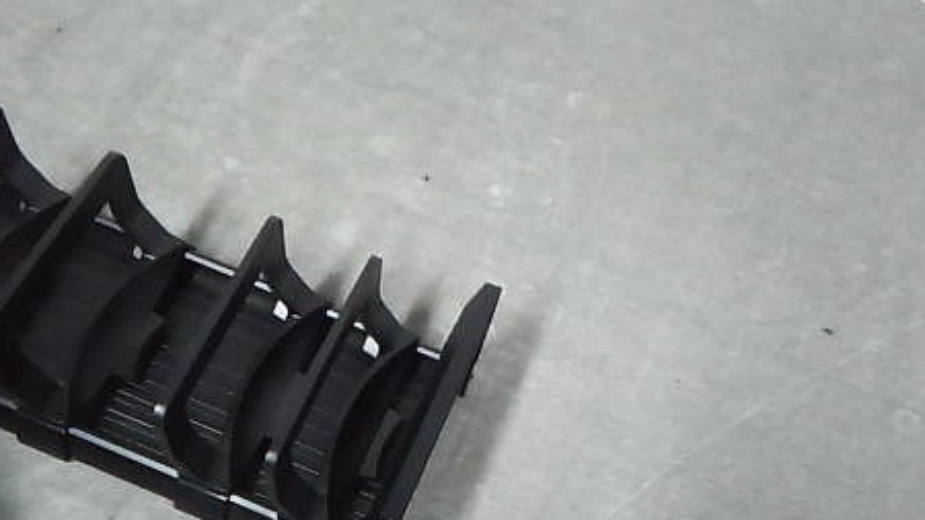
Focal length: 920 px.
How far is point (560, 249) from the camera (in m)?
0.493
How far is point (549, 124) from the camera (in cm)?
53.4
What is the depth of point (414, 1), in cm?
56.8
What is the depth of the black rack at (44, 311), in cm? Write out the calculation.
Real size ≈ 12.6 cm
Edge pixels: (14, 430), (116, 154)
Size in pixels = √((116 - 14)² + (430 - 154)²) = 294 px
Distance from the camera = focal length · real size / size in pixels = 920 · 12.6 / 294 = 39.4 cm
